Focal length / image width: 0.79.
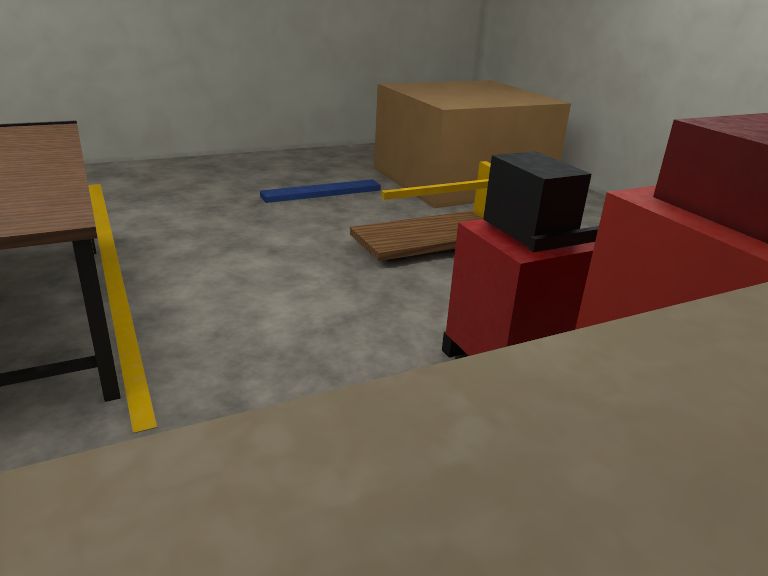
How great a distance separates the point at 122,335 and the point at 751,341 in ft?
10.999

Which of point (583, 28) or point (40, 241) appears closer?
point (40, 241)

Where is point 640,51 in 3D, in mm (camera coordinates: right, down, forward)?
(2229, -2055, 5295)

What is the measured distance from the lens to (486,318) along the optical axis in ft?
9.514

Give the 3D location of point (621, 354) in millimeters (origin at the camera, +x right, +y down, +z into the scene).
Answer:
(155, 43, 397)

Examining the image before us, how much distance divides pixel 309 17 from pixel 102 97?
2.211 metres

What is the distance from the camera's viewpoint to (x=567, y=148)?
247.34 inches

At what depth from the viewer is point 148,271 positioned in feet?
13.176

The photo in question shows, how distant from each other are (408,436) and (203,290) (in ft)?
12.104

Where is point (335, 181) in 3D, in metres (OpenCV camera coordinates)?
(-0.469, -1.031, 5.897)

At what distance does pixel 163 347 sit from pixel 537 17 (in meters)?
5.228

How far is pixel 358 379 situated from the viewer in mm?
3077

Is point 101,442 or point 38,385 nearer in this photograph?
point 101,442

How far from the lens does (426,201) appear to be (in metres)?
5.463

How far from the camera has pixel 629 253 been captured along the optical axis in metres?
1.730

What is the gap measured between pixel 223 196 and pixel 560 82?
3569 mm

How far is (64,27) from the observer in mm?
5432

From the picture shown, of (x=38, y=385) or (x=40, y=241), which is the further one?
(x=38, y=385)

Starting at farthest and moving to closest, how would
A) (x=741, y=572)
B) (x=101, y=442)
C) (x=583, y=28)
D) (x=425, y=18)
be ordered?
1. (x=425, y=18)
2. (x=583, y=28)
3. (x=101, y=442)
4. (x=741, y=572)

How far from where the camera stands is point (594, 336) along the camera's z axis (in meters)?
0.415

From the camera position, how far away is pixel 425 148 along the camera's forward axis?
5326 mm

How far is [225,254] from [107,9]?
2.930 meters

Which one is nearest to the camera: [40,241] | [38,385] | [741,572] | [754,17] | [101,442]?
[741,572]
